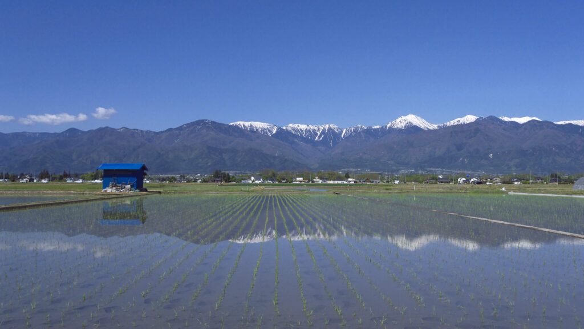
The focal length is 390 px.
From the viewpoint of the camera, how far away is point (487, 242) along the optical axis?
1352cm

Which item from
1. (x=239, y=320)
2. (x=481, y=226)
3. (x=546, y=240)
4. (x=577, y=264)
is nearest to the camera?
(x=239, y=320)

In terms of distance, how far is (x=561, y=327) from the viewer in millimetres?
6141

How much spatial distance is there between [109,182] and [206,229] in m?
34.7

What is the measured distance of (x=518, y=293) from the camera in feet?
25.8

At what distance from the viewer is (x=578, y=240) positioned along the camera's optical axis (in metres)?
14.4

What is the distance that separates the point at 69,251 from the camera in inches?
456

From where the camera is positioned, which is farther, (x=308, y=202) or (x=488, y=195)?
(x=488, y=195)

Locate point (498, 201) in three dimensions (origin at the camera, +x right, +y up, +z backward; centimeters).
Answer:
(1817, -324, -3397)

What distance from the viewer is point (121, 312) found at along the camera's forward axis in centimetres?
658

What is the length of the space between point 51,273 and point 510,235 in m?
15.4

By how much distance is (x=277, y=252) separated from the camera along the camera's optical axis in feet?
38.8

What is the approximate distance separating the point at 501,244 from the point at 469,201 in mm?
22065

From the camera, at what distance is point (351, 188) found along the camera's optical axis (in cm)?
6469

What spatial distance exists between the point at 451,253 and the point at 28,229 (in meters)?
16.3

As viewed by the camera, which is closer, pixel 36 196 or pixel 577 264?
pixel 577 264

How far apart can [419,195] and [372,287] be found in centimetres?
4033

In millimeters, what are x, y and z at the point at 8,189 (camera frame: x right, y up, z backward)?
(-35832, -3139, -48781)

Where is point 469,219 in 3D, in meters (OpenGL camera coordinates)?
(9.43, -2.90, -20.53)

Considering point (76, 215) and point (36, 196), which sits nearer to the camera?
point (76, 215)

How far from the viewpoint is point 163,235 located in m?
14.8

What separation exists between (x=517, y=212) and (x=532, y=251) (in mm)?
13687

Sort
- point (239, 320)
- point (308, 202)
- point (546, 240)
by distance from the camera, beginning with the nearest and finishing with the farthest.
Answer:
point (239, 320) → point (546, 240) → point (308, 202)
